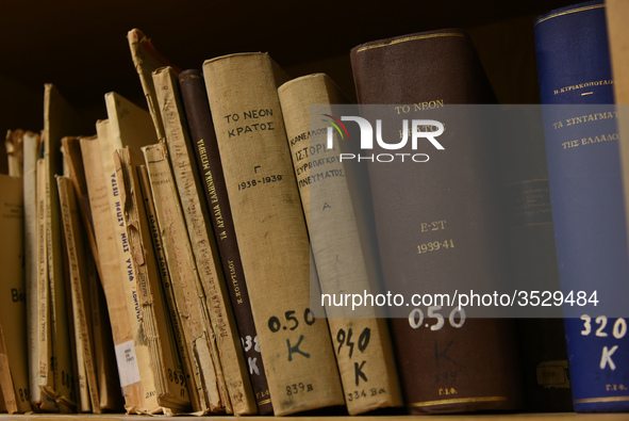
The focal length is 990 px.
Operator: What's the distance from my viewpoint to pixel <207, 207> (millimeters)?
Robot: 684 mm
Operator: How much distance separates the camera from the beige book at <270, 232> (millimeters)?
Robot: 646 mm
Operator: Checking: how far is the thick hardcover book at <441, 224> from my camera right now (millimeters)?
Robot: 619 mm
